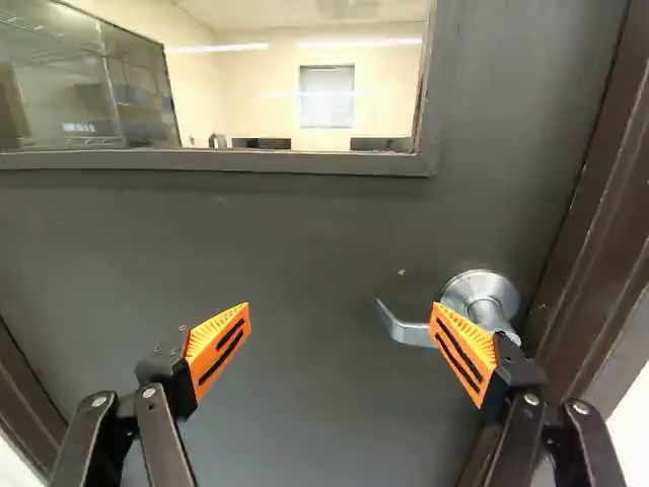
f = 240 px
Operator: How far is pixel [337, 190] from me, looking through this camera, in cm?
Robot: 25.8cm
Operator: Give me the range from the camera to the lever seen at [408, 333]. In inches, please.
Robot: 9.3in
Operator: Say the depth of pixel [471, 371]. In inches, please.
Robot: 5.1in
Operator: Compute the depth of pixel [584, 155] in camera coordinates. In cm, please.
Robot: 21.6cm
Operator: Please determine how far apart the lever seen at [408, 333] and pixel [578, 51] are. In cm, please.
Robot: 28.5cm
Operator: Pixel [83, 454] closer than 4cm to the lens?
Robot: no
